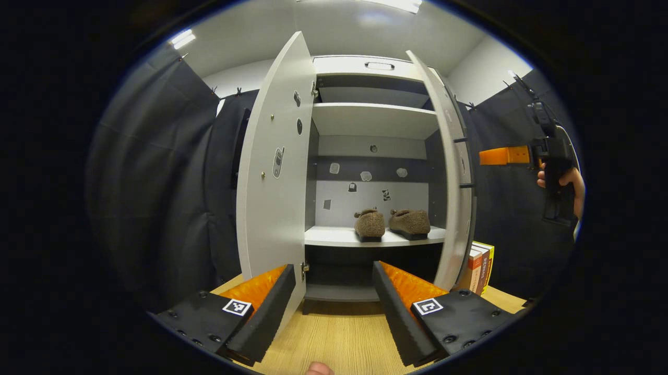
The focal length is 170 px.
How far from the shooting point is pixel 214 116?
0.937m

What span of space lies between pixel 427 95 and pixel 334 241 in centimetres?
77.1

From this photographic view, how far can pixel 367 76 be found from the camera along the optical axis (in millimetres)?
500

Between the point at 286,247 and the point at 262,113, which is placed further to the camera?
the point at 286,247

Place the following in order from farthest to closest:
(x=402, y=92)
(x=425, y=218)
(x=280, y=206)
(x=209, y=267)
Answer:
(x=209, y=267) → (x=402, y=92) → (x=425, y=218) → (x=280, y=206)

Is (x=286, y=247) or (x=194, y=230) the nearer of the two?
(x=286, y=247)

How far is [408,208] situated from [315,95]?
0.654 meters

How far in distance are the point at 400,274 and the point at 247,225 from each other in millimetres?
175

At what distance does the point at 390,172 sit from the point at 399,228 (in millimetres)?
325

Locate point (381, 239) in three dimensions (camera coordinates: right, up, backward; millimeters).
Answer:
(145, -169, -467)

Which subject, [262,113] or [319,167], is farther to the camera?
[319,167]

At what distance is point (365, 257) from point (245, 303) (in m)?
0.737

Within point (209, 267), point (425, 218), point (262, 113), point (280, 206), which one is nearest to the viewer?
point (262, 113)

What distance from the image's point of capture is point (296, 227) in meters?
0.372

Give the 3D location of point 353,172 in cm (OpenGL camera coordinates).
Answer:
(8.8, 8.6, -72.5)

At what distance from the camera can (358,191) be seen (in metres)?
0.721

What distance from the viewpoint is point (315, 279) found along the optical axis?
1.896 feet

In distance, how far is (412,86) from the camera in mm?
507

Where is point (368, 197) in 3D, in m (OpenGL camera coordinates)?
(0.154, -0.036, -0.717)

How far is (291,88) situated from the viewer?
28.9 centimetres

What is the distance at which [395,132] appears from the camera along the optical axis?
0.662 meters

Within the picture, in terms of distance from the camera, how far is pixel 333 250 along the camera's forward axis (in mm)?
728

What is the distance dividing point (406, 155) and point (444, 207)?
32.3 centimetres
